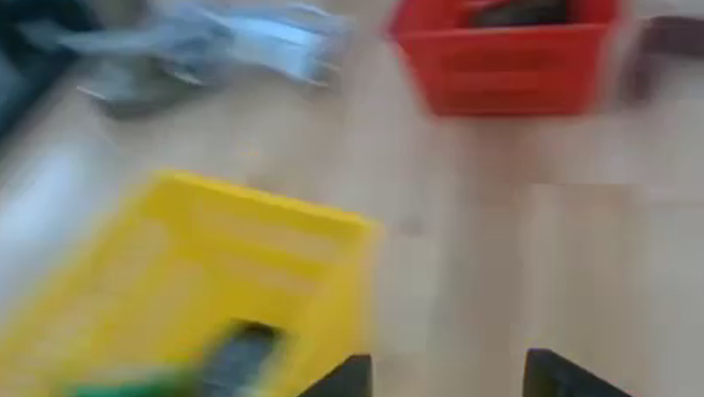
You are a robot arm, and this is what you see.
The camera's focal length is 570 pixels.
Question: Could you work out how far sideways the hand needs to shift to line up with the yellow bin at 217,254, in centimetres? No need to be exact.
Answer: 9 left

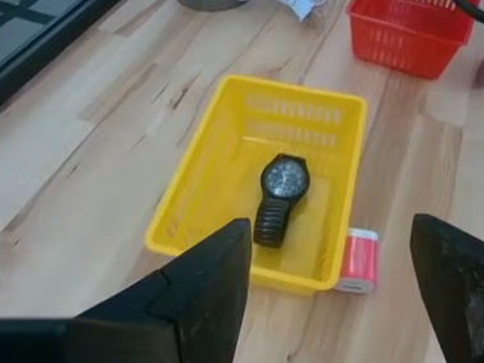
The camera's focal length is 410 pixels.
Question: Could you work out how far sideways the hand needs to shift to line up with the black wristwatch at 286,177, in centimetres? No need to be exact.
Answer: 2 left

